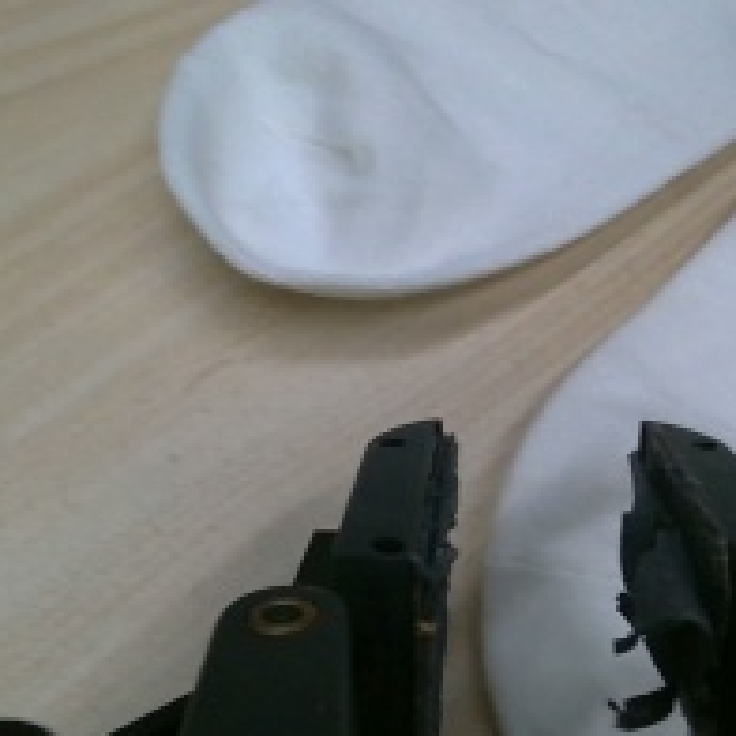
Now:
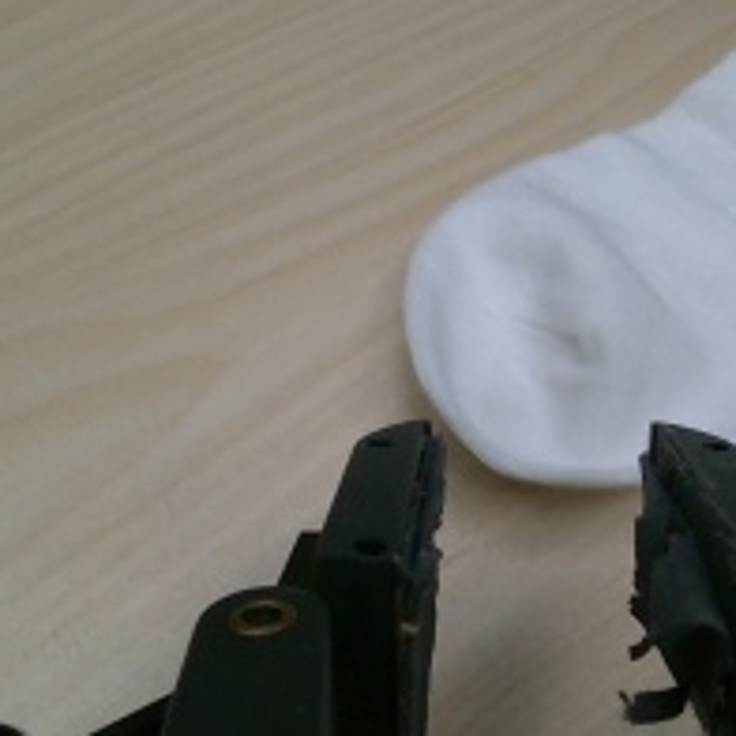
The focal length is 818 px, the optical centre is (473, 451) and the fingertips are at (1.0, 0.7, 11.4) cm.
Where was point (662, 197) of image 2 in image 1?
[462, 20]
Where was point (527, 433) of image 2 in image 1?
[295, 244]
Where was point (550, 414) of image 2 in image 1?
[321, 227]
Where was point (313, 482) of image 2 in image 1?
[69, 298]
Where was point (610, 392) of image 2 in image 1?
[382, 204]
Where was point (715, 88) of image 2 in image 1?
out of view
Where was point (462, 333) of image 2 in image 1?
[233, 147]
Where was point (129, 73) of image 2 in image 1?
out of view
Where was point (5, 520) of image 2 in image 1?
out of view
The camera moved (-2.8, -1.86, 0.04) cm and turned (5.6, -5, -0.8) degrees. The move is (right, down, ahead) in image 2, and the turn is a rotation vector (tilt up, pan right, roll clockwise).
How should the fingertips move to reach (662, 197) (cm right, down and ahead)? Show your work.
Match in image 1: (462, 20)
Lens distortion: small
Without the rotation = (462, 20) rotated by (-5.6, 5, 0.8) degrees = (538, 117)
Shift in x = 538 - 662 = -124 px
Pixels from centre = 538 - 473 = 65 px
Depth = (focal length * move right - pixels from centre * move ahead) / shift = (818 * (-2.8) - 65 * 0.04) / (-124) = (-2290.4 - 2.6) / (-124) = -2293 / (-124) = 18.5 cm
Right of the camera = (x - centre x) * depth / focal length = (662 - 473) * 18.5 / 818 = 4.3 cm
Down from the camera = (y - centre y) * depth / focal length = (197 - 451) * 18.5 / 818 = -5.7 cm
Offset = (right, down, depth) - fingertips = (4.3, -5.7, 18.5) - (1.0, 0.7, 11.4) = (3.3, -6.4, 7.1) cm
Between the fingers? no
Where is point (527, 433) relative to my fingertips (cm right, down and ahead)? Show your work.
Match in image 1: (295, 244)
Lens distortion: small
Without the rotation = (295, 244) rotated by (-5.6, 5, 0.8) degrees = (374, 328)
Shift in x = 374 - 527 = -153 px
Pixels from centre = 374 - 473 = -99 px
Depth = (focal length * move right - pixels from centre * move ahead) / shift = (818 * (-2.8) - (-99) * 0.04) / (-153) = (-2290.4 - (-3.96)) / (-153) = -2286.44 / (-153) = 14.9 cm
Right of the camera = (x - centre x) * depth / focal length = (527 - 473) * 14.9 / 818 = 1.0 cm
Down from the camera = (y - centre y) * depth / focal length = (433 - 451) * 14.9 / 818 = -0.3 cm
Offset = (right, down, depth) - fingertips = (1.0, -0.3, 14.9) - (1.0, 0.7, 11.4) = (0.0, -1.0, 3.5) cm
Between the fingers? no
